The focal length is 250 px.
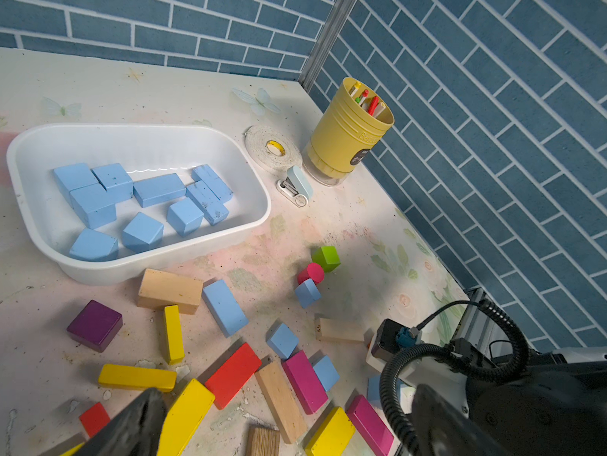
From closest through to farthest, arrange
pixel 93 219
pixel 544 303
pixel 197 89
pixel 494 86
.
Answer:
pixel 93 219, pixel 197 89, pixel 494 86, pixel 544 303

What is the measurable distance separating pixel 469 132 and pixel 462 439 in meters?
0.679

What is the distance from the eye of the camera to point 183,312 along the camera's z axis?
0.881 ft

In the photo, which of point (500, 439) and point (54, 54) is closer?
point (500, 439)

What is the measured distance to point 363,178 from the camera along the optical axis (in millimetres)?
667

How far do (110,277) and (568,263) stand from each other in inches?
31.31

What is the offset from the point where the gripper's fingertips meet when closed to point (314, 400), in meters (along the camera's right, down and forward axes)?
(0.018, 0.129, 0.192)

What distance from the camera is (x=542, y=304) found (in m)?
0.602

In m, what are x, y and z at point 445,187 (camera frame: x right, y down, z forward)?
(0.351, -0.091, 0.668)

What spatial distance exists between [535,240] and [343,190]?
0.422 meters

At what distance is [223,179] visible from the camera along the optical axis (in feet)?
1.304

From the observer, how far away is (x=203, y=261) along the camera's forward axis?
319mm

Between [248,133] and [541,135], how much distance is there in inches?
22.32

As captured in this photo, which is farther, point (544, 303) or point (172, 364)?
point (544, 303)

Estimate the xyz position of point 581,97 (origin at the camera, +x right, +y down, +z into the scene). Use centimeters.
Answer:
(47.9, -21.0, 49.3)

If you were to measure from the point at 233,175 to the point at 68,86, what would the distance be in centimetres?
26.0

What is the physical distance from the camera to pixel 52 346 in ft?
0.667

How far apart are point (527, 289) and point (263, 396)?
0.652 m

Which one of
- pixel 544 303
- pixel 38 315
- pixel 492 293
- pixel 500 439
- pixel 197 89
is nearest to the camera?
pixel 500 439

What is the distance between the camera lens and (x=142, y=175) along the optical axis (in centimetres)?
33.0

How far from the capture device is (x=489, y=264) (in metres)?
0.651

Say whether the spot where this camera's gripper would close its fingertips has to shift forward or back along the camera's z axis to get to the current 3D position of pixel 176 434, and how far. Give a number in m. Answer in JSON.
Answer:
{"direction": "forward", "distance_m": 0.105}

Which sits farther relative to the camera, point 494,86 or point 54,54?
point 494,86

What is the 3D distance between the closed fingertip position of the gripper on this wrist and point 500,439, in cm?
15.2

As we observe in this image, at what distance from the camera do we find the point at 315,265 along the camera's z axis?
372 mm

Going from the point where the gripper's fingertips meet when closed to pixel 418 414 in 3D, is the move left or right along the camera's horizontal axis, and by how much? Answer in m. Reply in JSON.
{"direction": "right", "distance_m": 0.047}

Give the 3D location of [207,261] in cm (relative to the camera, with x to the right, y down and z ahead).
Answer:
(-12.6, 4.2, 32.1)
